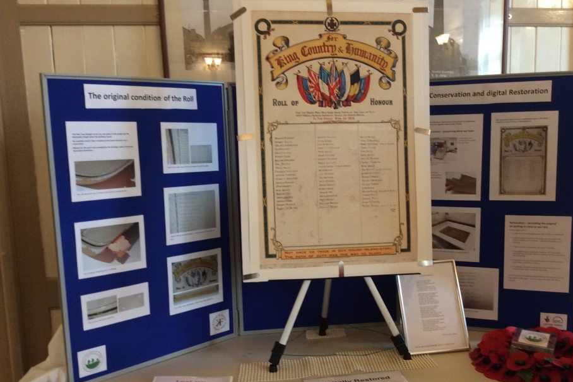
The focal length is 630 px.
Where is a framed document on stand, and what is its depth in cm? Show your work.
Position in the image: (330, 143)
Opposite edges: (276, 367), (325, 0)
Size in the image = sqrt((325 - 276)^2 + (367 - 0)^2) = 370 px
Physical size: about 110.1 cm
Depth = focal length * physical size / size in the image = 630 * 110.1 / 370 = 187.5 cm
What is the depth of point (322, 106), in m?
1.874
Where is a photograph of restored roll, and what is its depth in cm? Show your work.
Position in the image: (523, 160)
Opposite edges: (521, 194), (525, 126)
Size in the image = sqrt((525 - 521)^2 + (194 - 126)^2) = 68 px
Physical size: about 22.7 cm
Depth = focal length * physical size / size in the image = 630 * 22.7 / 68 = 210.3 cm
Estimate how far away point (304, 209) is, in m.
1.875
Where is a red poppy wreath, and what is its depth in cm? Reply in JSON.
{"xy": [543, 365], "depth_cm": 180.8}
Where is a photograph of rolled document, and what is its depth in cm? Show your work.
Position in the image: (105, 174)
Opposite edges: (74, 175), (134, 173)
Size in the image = sqrt((134 - 74)^2 + (175 - 173)^2) = 60 px
Physical size: about 17.4 cm
Depth = focal length * physical size / size in the image = 630 * 17.4 / 60 = 182.7 cm
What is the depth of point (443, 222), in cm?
219.2
